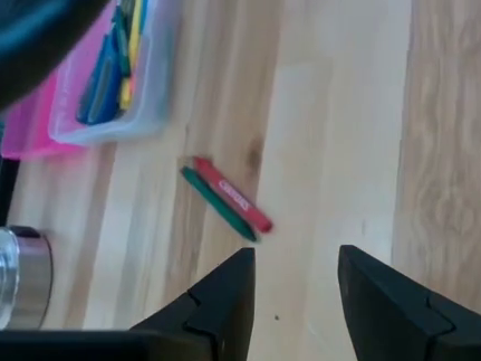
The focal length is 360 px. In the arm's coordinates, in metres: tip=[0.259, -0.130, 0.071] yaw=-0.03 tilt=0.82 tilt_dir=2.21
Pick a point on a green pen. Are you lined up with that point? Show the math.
Green pen: pixel (234, 220)
Spot straight below the gripper: (382, 277)
Error right in the picture ≈ -0.092 m
Error up in the picture ≈ 0.039 m
Picture right, in the arm's axes = (cos(yaw), sin(yaw)) = (cos(-0.03), sin(-0.03)) = (1.000, -0.030)
Picture up, in the arm's axes = (-sin(yaw), cos(yaw)) = (0.030, 1.000)
Move = error right × picture right + error up × picture up = -0.092 × (1.000, -0.030) + 0.039 × (0.030, 1.000) = (-0.091, 0.042) m
Goal = tip + move = (0.259, -0.130) + (-0.091, 0.042) = (0.168, -0.088) m
Length of the move = √((-0.091)² + 0.042²) = 0.100 m
Lined up (within 0.02 m)? 0.100 ≥ 0.02, so no
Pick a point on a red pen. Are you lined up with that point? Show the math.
Red pen: pixel (224, 188)
Spot straight below the gripper: (382, 277)
Error right in the picture ≈ -0.103 m
Error up in the picture ≈ 0.064 m
Picture right, in the arm's axes = (cos(yaw), sin(yaw)) = (cos(-0.03), sin(-0.03)) = (1.000, -0.030)
Picture up, in the arm's axes = (-sin(yaw), cos(yaw)) = (0.030, 1.000)
Move = error right × picture right + error up × picture up = -0.103 × (1.000, -0.030) + 0.064 × (0.030, 1.000) = (-0.101, 0.067) m
Goal = tip + move = (0.259, -0.130) + (-0.101, 0.067) = (0.158, -0.063) m
Length of the move = √((-0.101)² + 0.067²) = 0.121 m
Lined up (within 0.02 m)? 0.121 ≥ 0.02, so no
